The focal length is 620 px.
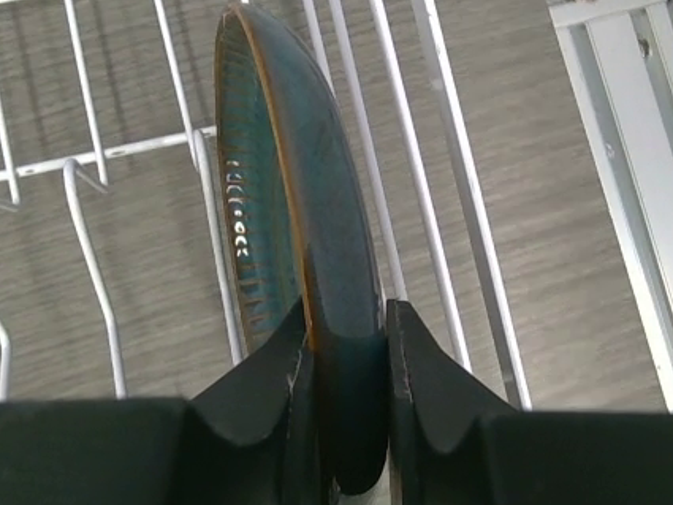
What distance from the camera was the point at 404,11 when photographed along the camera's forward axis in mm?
243

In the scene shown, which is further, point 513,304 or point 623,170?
point 623,170

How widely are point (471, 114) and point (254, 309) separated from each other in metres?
0.115

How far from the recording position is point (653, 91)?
271mm

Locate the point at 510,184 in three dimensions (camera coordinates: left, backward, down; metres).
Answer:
(-0.070, -0.244, -0.027)

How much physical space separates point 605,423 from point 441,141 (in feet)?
0.714

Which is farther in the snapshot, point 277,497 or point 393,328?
point 393,328

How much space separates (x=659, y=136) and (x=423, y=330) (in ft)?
0.690

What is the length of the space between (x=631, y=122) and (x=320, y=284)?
8.74 inches

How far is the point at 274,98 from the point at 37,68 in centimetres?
16.5

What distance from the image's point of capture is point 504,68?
245 millimetres

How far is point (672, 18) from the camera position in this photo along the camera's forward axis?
27.9 cm

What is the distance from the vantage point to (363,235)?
0.108 metres

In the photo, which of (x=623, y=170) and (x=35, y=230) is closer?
(x=35, y=230)

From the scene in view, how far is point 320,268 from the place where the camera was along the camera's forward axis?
0.103 metres

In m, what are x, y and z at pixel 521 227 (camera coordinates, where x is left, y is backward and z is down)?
(-0.074, -0.243, -0.010)

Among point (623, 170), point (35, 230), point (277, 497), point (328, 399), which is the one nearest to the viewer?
point (277, 497)

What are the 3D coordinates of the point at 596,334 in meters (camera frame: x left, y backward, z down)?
(-0.104, -0.244, 0.033)

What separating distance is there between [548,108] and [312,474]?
0.656 ft

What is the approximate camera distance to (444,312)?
9.44 inches

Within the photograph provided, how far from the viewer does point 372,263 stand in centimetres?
10.9

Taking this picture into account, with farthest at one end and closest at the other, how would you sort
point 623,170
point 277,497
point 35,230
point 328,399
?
point 623,170 > point 35,230 > point 328,399 > point 277,497

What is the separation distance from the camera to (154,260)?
23.7cm
